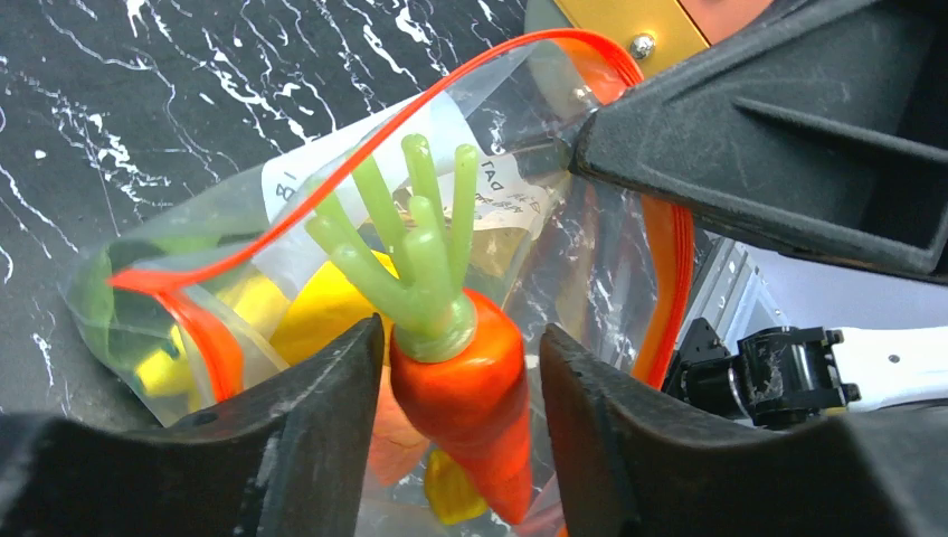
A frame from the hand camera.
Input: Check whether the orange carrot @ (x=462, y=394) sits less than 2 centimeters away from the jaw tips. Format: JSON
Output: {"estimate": false}
